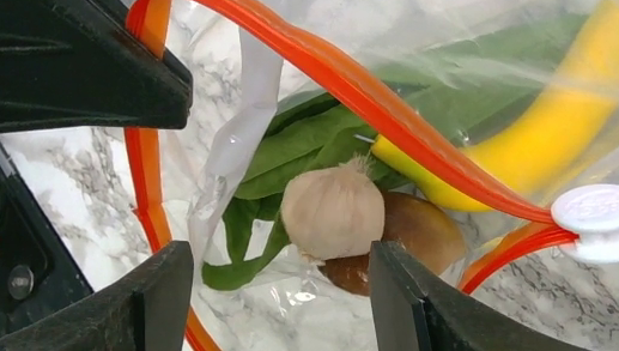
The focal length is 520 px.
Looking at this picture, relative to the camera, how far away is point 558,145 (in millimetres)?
276

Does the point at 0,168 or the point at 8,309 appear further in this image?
the point at 0,168

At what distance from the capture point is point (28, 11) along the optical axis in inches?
4.88

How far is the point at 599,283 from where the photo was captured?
29.0 centimetres

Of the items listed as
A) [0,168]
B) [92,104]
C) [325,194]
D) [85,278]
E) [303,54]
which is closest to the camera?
[303,54]

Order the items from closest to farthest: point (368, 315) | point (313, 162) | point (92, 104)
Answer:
point (92, 104), point (313, 162), point (368, 315)

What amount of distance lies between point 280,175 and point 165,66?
142mm

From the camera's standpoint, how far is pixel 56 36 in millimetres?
129

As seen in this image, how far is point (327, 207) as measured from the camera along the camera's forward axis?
0.748 ft

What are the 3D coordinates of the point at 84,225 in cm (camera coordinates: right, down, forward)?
(-19.4, 4.3, 44.3)

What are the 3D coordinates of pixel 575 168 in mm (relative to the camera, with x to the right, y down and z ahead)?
(144, -4, 280)

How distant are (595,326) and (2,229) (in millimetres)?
480

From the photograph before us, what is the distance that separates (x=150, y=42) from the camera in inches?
5.62

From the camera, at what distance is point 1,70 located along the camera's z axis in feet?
0.44

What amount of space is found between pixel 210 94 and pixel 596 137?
0.27 meters

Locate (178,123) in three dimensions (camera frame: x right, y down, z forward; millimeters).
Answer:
(-38, -15, 152)

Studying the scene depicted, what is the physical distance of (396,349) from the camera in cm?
11.2

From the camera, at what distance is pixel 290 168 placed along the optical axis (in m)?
0.28

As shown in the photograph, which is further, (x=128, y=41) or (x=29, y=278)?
(x=29, y=278)

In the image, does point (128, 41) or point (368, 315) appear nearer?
point (128, 41)

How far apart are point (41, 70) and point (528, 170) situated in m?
0.23

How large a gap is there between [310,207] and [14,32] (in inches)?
5.33

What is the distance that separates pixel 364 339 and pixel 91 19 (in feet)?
0.88
